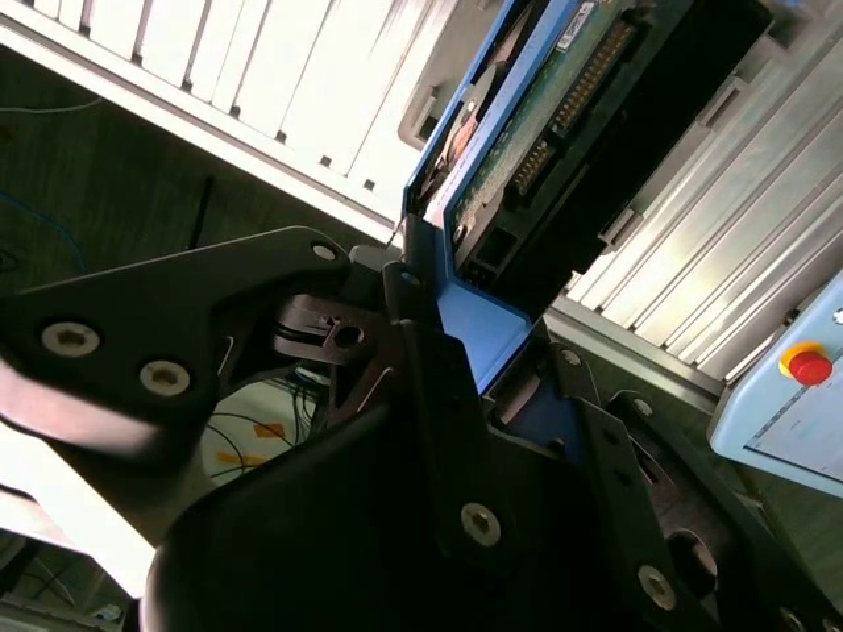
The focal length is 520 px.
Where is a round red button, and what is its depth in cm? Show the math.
Location: (808, 362)
Opposite edges: (794, 345), (817, 385)
Apparent size = √((817 − 794)² + (385 − 345)²) = 46 px
Actual size ≈ 3.8 cm
Distance from the camera = focal length × actual size ÷ apparent size = 520 × 3.8 ÷ 46 = 43.0 cm
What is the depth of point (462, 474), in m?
0.07
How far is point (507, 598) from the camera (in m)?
0.07
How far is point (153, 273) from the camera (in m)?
0.08
